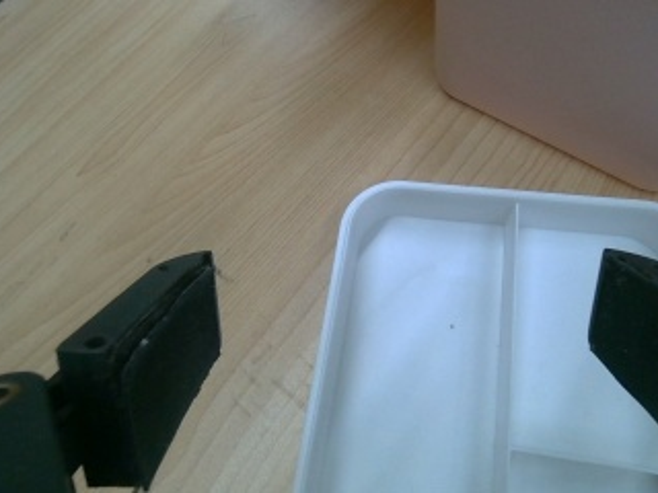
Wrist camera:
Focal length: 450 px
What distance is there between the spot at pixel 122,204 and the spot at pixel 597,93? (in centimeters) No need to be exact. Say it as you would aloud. Twenty-five centimetres
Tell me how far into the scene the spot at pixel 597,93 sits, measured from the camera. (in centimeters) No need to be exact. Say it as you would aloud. Eighteen centimetres
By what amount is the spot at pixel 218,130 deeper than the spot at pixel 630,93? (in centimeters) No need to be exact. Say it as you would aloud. Ten centimetres
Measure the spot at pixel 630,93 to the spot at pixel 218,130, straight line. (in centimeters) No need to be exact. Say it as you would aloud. Twenty-two centimetres
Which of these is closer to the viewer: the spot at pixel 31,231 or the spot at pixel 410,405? The spot at pixel 410,405
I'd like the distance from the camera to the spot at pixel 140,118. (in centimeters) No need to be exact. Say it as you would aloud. Twenty-nine centimetres
